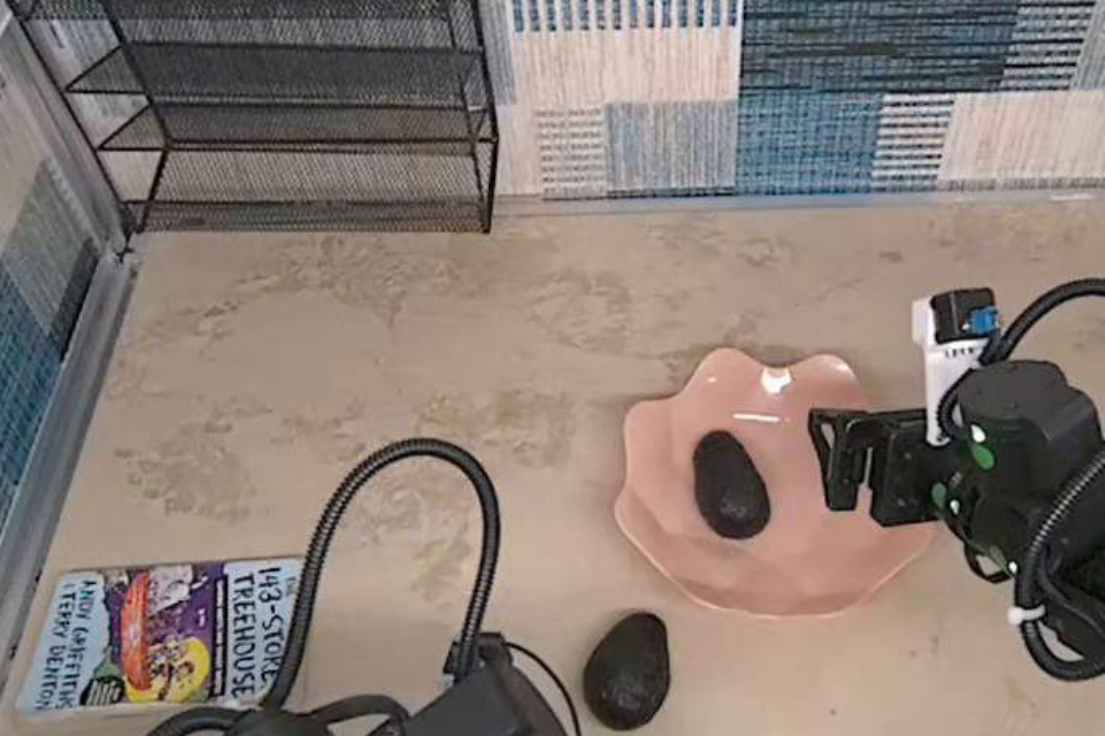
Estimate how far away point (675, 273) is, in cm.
118.1
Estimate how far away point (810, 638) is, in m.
0.934
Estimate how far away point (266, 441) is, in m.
1.068
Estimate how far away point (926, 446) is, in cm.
74.4
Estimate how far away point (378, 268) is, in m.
1.194
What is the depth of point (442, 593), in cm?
97.3
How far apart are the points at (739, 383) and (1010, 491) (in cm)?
40.1
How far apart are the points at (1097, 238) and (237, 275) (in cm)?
83.9
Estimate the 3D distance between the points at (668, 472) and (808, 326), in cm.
23.3
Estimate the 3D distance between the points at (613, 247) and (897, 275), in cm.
28.0
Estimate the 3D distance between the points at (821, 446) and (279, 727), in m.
0.399
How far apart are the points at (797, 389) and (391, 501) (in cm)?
35.3
